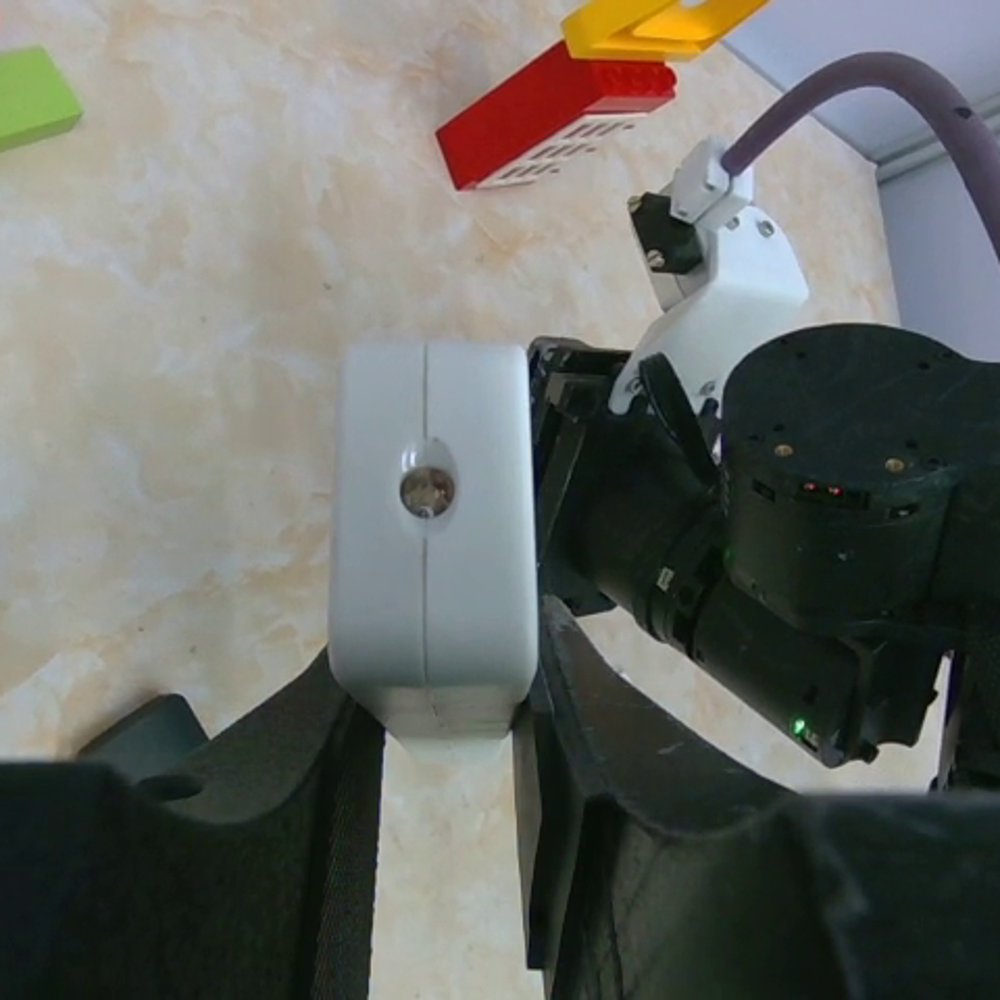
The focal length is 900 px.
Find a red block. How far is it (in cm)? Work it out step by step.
Position in the image: (561, 105)
Edge pixels: (451, 172), (632, 61)
Apparent size = √((632 − 451)² + (172 − 61)²) = 212 px
Physical size ≈ 10.1 cm
Depth = focal length × physical size / apparent size = 900 × 10.1 / 212 = 42.9 cm
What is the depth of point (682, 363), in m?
0.29
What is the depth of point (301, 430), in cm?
36.5
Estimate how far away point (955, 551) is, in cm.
20.0
